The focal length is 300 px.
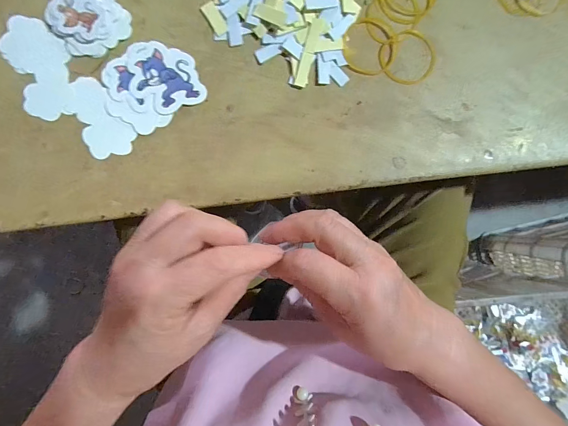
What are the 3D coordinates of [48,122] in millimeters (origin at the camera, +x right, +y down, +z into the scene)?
(-193, -74, 248)

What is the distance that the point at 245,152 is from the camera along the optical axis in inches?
10.27

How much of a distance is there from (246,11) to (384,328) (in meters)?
0.265

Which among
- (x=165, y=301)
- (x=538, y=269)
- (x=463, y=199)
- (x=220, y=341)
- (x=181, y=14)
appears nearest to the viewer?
(x=165, y=301)

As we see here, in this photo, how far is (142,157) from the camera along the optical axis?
0.256 metres

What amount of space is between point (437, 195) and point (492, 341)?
1.689 feet

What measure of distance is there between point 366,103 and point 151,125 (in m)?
0.186

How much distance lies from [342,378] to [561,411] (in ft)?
2.486

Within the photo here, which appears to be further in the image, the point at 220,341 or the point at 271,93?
the point at 220,341

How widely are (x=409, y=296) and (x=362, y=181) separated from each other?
0.358ft

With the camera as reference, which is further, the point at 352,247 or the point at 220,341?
the point at 220,341

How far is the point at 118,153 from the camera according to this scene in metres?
0.253

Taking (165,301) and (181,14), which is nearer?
(165,301)

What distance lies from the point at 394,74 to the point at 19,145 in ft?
1.052

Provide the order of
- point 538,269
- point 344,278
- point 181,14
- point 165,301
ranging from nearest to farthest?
point 165,301 < point 344,278 < point 181,14 < point 538,269

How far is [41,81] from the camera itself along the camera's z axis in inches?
9.71

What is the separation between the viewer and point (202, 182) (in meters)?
0.258

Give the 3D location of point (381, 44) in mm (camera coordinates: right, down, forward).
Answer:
(86, -149, 267)

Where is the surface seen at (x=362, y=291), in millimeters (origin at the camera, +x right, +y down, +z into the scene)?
(46, 46, 180)

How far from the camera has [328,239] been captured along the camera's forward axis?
194mm

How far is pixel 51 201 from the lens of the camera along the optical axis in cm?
24.7

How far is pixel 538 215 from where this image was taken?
40.06 inches

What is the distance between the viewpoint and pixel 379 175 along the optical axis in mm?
270
